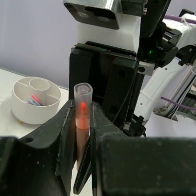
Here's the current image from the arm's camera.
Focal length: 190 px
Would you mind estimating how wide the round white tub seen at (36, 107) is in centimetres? Close to 13.6cm.
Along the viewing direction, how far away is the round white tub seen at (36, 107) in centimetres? It's 53.8cm away.
